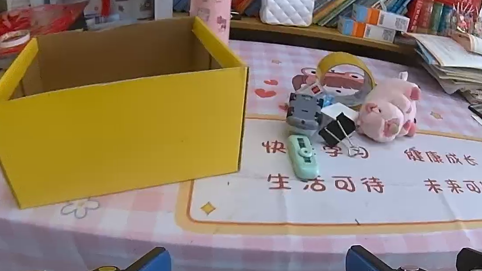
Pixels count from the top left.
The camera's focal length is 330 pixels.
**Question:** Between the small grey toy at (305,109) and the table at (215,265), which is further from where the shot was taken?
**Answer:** The small grey toy

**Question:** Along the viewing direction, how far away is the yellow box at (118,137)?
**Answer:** 27.0 cm

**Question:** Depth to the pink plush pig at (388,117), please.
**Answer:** 40.9 cm

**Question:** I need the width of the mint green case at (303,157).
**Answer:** 3.0 cm

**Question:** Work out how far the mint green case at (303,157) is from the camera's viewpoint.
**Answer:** 36.3 cm

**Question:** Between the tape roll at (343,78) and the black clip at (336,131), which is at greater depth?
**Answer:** The tape roll

